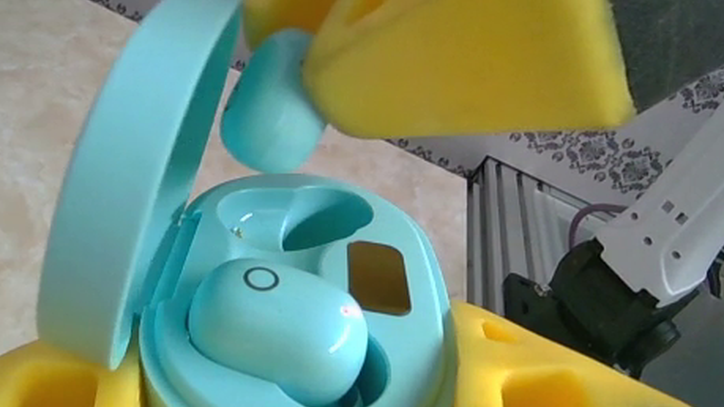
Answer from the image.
If each object's y is its pixel distance from the top edge of the image, which is nearer zero, the seated earbud near (276,324) or the lid? Answer: the lid
If the arm is centered on the lid and needs to be centered on the seated earbud near (276,324), does it move right or left in the camera view? Answer: right
If I pad the canvas so the light blue charging case near (133,251) ends up centred, which side needs the extra padding, left or right? Answer: left
To make the seated earbud near (276,324)'s bounding box enclose the lid as well, do you extend it on the left or right side? Answer: left
To tow the light blue charging case near (133,251) further from the centre of the photo, which side of it should the rope be tied to, left or right? Answer: left
